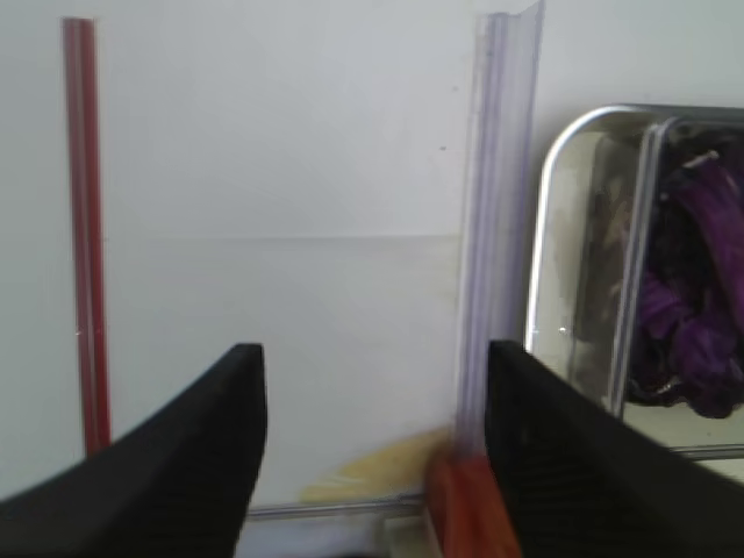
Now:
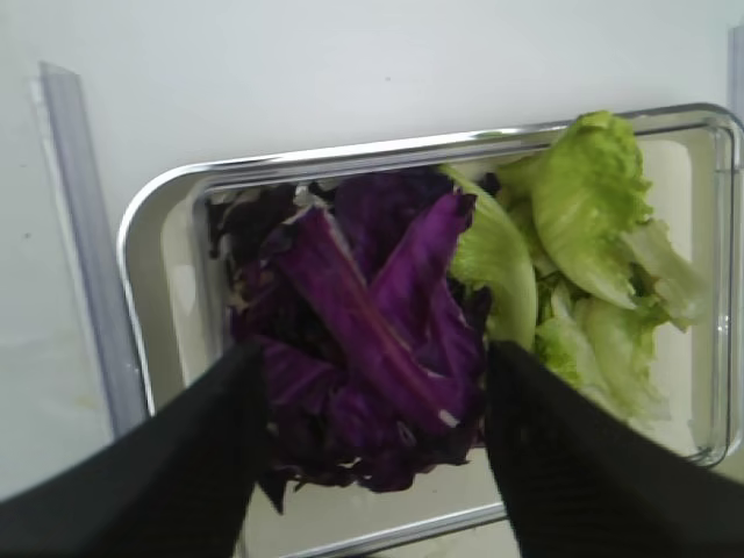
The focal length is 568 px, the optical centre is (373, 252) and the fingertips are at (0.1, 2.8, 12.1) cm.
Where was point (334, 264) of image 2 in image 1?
[730, 207]
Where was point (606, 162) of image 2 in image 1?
out of view
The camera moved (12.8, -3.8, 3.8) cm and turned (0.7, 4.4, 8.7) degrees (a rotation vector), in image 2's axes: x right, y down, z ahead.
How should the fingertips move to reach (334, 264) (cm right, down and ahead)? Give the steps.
In image 1: (730, 207)
Lens distortion: small
Corrected for the turn = (730, 207) rotated by (-0.7, -4.4, -8.7) degrees = (662, 168)
Parallax in x = 662 - 334 = 328 px
Pixels from centre = 662 - 373 = 289 px
Depth = (focal length * move right - pixels from centre * move ahead) / parallax = (568 * 12.8 - 289 * 3.8) / 328 = (7270.4 - 1098.2) / 328 = 6172.2 / 328 = 18.8 cm
Right of the camera = (x - centre x) * depth / focal length = (334 - 373) * 18.8 / 568 = -1.3 cm
Down from the camera = (y - centre y) * depth / focal length = (264 - 252) * 18.8 / 568 = 0.4 cm
From the fingertips = (right, down, depth) - fingertips = (-1.3, 0.4, 18.8) - (0.1, 2.8, 12.1) = (-1.4, -2.4, 6.7) cm
Would the fingertips close on that exact spot? no
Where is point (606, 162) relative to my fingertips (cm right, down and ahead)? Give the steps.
In image 1: out of view, so can't triangulate
Estimated depth ~ 17.8 cm
Right of the camera = (x - centre x) * depth / focal length = (606 - 373) * 17.8 / 568 = 7.3 cm
Down from the camera = (y - centre y) * depth / focal length = (162 - 252) * 17.8 / 568 = -2.8 cm
From the fingertips = (right, down, depth) - fingertips = (7.3, -2.8, 17.8) - (0.1, 2.8, 12.1) = (7.2, -5.6, 5.7) cm
Would the fingertips close on that exact spot? no
